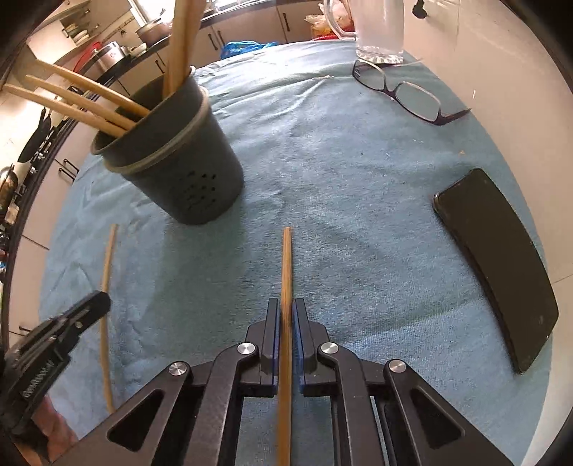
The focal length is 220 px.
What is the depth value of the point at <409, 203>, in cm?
13.8 cm
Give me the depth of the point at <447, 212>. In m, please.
0.122 m
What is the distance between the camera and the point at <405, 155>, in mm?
153 mm
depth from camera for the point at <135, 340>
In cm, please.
14.2 cm
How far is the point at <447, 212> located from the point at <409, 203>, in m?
0.030 m
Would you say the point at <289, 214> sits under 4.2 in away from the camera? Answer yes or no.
no
